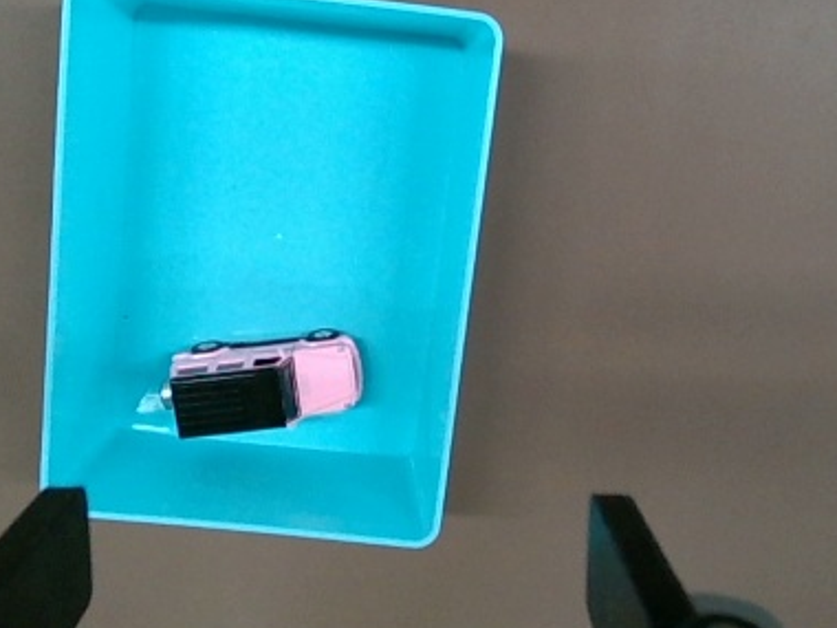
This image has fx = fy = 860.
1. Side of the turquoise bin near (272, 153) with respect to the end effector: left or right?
Left
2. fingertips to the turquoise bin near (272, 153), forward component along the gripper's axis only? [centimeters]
42.0cm
